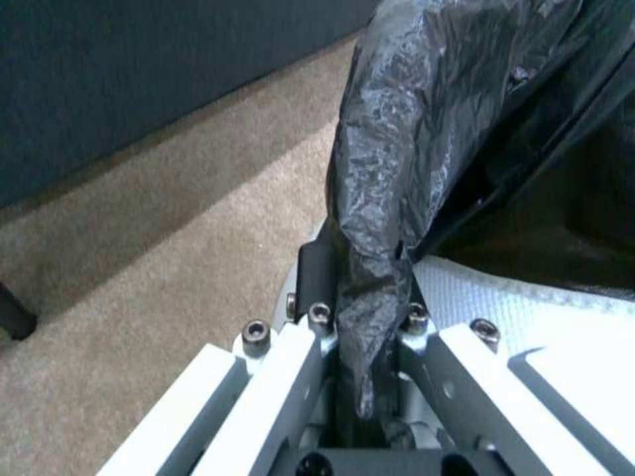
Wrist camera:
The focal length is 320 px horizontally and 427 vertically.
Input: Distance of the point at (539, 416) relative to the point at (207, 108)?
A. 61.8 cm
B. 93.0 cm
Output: A
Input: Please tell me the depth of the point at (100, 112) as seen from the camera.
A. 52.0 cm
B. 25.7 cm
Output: B
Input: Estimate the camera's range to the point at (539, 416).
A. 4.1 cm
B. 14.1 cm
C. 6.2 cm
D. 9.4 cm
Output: C
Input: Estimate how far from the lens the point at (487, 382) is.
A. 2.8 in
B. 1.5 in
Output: A
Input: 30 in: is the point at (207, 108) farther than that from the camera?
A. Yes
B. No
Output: B
